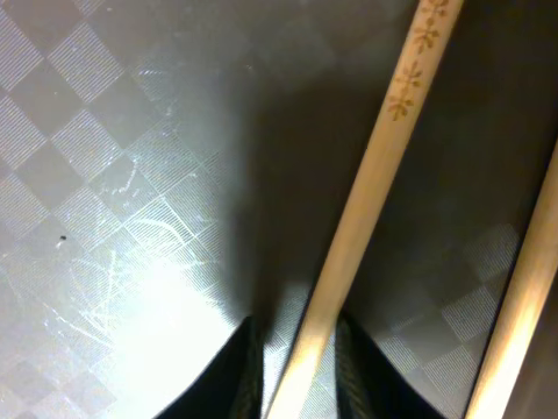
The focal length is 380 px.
closer to viewer the surface at (556, 28) vs the surface at (192, 318): the surface at (556, 28)
the surface at (149, 77) camera depth: 8.2 cm
depth reading for the surface at (154, 44): 8.0 cm
viewer distance to the surface at (148, 217): 9.1 cm
the surface at (427, 257) distance from viewpoint: 9.0 cm
camera range to the surface at (126, 262): 9.5 cm
the surface at (148, 217) to the surface at (192, 318) straight line: 2.9 cm
